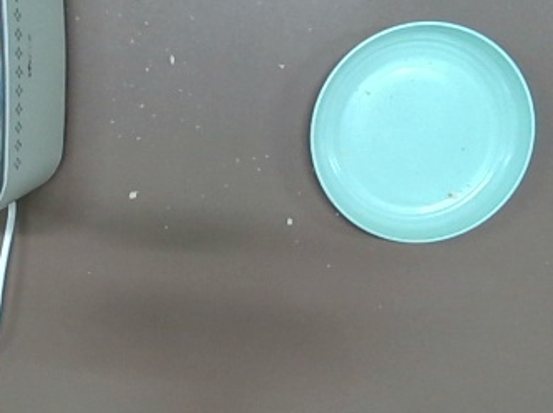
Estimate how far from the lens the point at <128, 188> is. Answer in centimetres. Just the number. 60.6
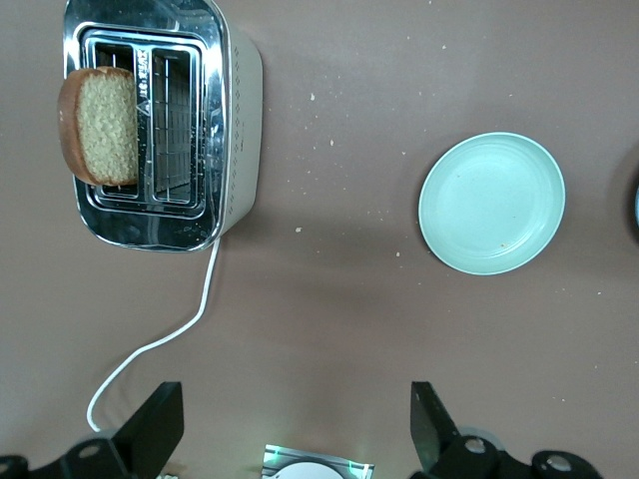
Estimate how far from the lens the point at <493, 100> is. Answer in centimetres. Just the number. 51.4
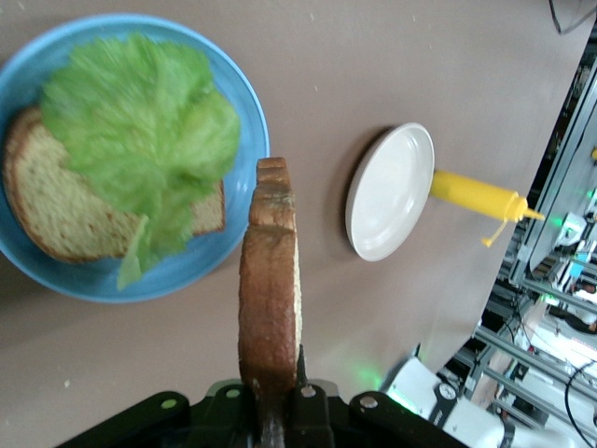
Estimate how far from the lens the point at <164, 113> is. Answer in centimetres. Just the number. 24.9
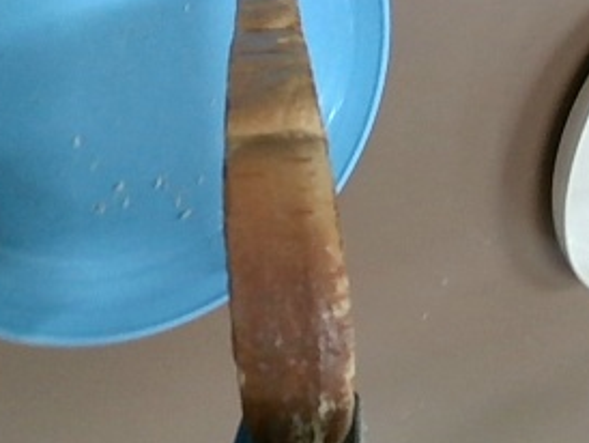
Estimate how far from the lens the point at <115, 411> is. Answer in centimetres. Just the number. 37.6
